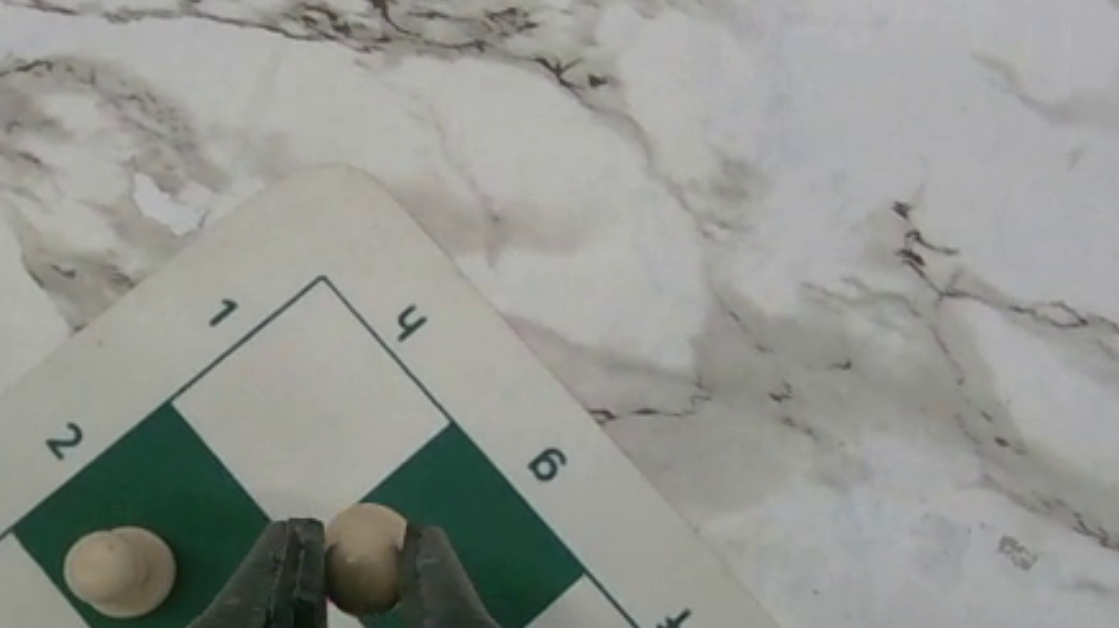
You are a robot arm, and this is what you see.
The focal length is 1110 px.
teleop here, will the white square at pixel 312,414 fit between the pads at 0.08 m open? yes
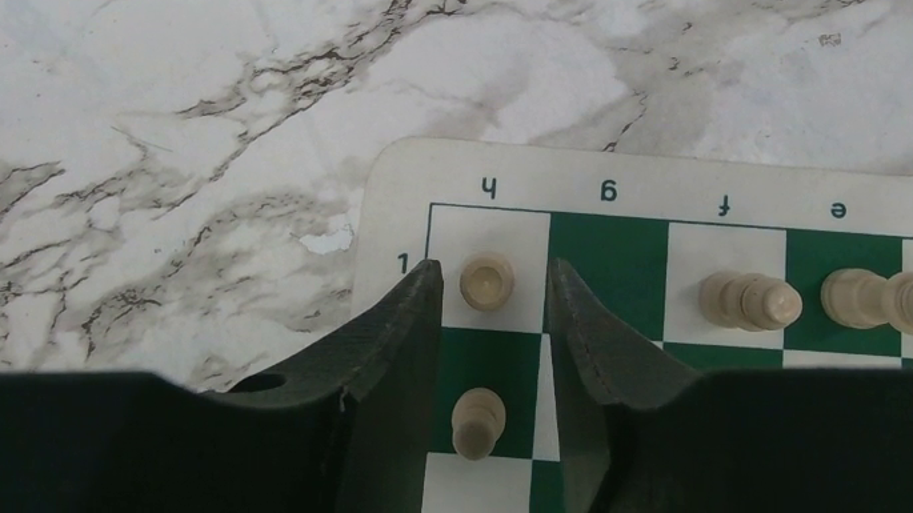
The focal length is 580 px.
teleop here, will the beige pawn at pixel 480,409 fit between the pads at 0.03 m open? yes
